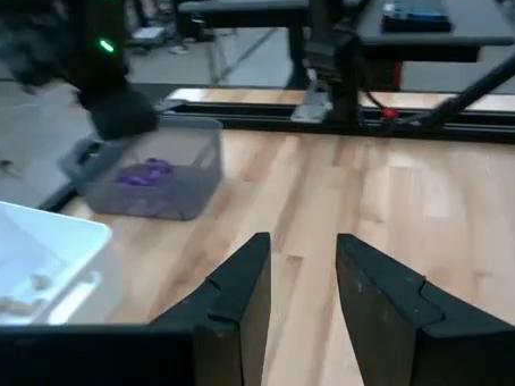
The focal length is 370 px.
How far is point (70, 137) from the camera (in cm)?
265.3
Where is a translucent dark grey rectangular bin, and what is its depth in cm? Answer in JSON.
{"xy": [145, 176], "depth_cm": 56.4}
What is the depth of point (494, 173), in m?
0.497
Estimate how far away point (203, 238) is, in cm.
45.2
